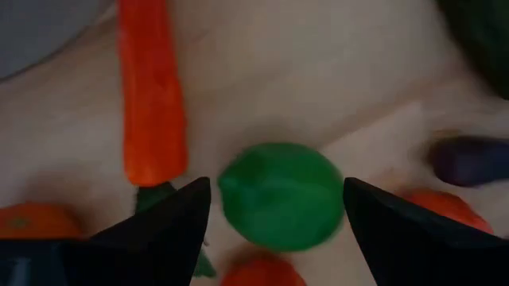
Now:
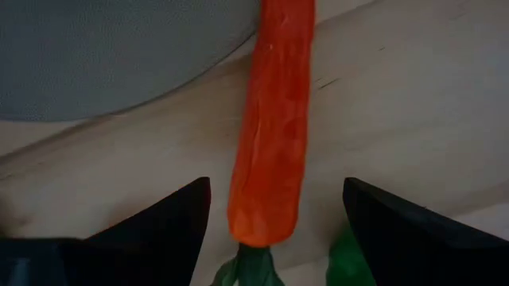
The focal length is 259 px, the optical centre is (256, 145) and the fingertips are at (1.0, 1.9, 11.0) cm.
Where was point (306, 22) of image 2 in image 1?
out of view
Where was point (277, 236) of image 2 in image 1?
[171, 174]
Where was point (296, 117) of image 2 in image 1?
[164, 70]
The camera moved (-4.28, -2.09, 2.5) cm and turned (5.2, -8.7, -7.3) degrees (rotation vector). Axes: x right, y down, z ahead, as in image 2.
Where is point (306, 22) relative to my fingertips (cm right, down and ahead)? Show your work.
Match in image 1: out of view, so can't triangulate
Depth ≈ 11.4 cm
Right of the camera = (x − centre x) × depth ÷ focal length = (306 − 256) × 11.4 ÷ 259 = 2.2 cm
Down from the camera = (y − centre y) × depth ÷ focal length = (22 − 145) × 11.4 ÷ 259 = -5.4 cm
Offset = (right, down, depth) − fingertips = (2.2, -5.4, 11.4) − (1.0, 1.9, 11.0) = (1.2, -7.3, 0.4) cm
If I closed now, would that point be between the fingertips? no
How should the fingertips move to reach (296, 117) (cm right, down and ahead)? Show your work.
Match in image 1: (164, 70)
Lens distortion: small
With the camera's turn undone = (164, 70) rotated by (-5.2, 8.7, 7.3) degrees = (216, 89)
Disparity in x = 216 − 296 = -80 px
Pixels from centre = 216 − 256 = -40 px
Depth = (focal length × move right − pixels from centre × move ahead) ÷ disparity = (259 × (-4.28) − (-40) × 2.5) ÷ (-80) = (-1108.52 − (-100)) ÷ (-80) = -1008.52 ÷ (-80) = 12.6 cm
Right of the camera = (x − centre x) × depth ÷ focal length = (296 − 256) × 12.6 ÷ 259 = 1.9 cm
Down from the camera = (y − centre y) × depth ÷ focal length = (117 − 145) × 12.6 ÷ 259 = -1.4 cm
Offset = (right, down, depth) − fingertips = (1.9, -1.4, 12.6) − (1.0, 1.9, 11.0) = (0.9, -3.3, 1.6) cm
If I closed now, would that point be between the fingertips? no
